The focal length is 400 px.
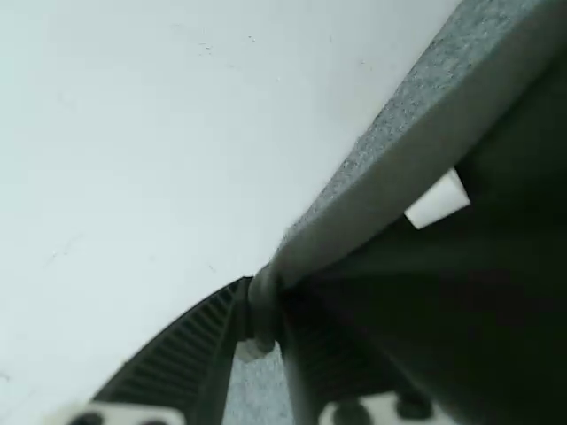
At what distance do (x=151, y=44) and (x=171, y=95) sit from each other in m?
0.036

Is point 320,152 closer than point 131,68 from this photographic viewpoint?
No

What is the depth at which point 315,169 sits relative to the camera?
365 mm

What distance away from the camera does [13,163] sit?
0.948 feet

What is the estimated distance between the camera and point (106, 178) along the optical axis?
0.314m

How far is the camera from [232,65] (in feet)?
0.993

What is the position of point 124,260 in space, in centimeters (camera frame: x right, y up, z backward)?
(-13.9, -4.2, -35.4)

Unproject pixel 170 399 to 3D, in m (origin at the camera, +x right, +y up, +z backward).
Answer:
(-0.022, -0.038, -0.081)

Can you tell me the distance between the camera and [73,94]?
0.918 ft

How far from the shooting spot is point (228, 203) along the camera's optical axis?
1.180 feet

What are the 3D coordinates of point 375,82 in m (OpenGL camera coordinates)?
(0.078, 0.109, -0.334)

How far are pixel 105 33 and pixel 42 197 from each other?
13.2 cm

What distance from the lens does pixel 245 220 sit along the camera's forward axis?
37.7 cm

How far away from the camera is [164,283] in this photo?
1.243ft

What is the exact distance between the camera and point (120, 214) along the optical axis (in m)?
0.332

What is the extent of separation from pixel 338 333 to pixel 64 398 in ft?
1.394

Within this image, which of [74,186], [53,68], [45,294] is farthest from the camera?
[45,294]

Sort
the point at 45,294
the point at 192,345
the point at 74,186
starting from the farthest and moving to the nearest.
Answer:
1. the point at 45,294
2. the point at 74,186
3. the point at 192,345

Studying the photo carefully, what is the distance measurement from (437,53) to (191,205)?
233 mm

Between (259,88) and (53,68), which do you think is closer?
(53,68)

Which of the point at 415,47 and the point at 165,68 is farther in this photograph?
the point at 415,47

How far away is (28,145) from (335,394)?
29.3 cm

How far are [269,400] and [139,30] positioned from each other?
0.311 meters
